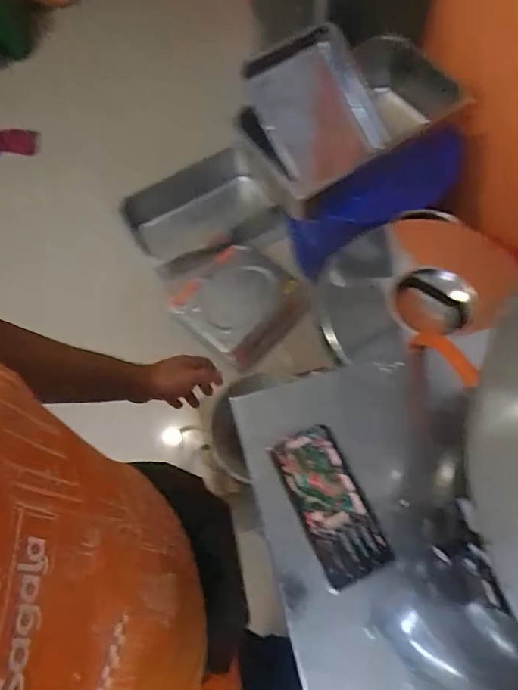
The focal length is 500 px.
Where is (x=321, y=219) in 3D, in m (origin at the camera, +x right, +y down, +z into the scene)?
(0.192, -0.384, 1.527)

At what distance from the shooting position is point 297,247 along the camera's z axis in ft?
5.21

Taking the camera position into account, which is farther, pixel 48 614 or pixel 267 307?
pixel 267 307

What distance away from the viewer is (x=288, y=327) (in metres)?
1.50

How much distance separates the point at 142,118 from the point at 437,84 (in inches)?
41.53

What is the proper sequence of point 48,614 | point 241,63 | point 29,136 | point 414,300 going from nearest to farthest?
point 48,614
point 414,300
point 241,63
point 29,136

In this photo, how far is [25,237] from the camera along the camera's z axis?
69.60 inches

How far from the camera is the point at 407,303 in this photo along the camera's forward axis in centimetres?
96.8

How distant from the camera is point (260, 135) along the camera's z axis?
1.28m

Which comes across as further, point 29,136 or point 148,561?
point 29,136

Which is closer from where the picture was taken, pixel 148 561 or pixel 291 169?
pixel 148 561

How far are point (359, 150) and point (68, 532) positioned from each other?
145.7cm

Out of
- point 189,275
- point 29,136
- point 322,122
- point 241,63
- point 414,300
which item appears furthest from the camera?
point 29,136

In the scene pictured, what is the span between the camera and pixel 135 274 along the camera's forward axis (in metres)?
1.64

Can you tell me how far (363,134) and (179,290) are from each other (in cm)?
72.6

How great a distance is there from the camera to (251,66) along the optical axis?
1.20 meters

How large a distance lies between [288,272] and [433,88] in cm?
63.4

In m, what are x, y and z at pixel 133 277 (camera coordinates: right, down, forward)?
(-0.410, -0.222, 1.640)

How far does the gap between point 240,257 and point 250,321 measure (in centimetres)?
24.3

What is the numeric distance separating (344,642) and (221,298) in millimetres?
1038

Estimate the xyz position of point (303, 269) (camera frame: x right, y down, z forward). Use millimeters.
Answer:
(140, -237, 1564)

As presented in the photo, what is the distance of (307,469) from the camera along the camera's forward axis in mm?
544

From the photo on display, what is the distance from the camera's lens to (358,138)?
148.1cm
